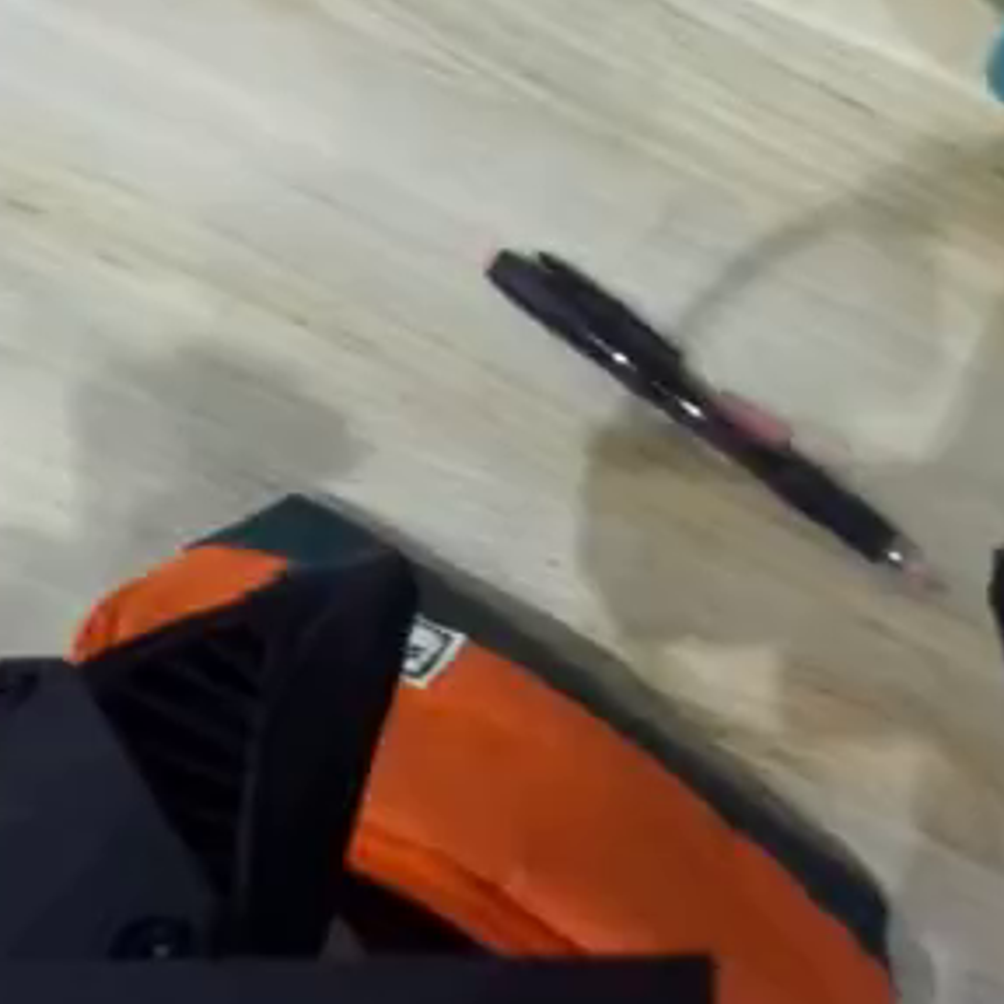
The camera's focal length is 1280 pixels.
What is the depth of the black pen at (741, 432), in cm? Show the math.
True size ~ 13.6 cm
Edges: (501, 252), (915, 563)
Apparent size = sqrt((915 - 501)**2 + (563 - 252)**2) = 518 px
Distance = focal length * true size / apparent size = 1280 * 13.6 / 518 = 33.6 cm
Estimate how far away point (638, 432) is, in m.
0.34
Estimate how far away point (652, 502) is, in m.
0.35
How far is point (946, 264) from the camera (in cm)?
32.8
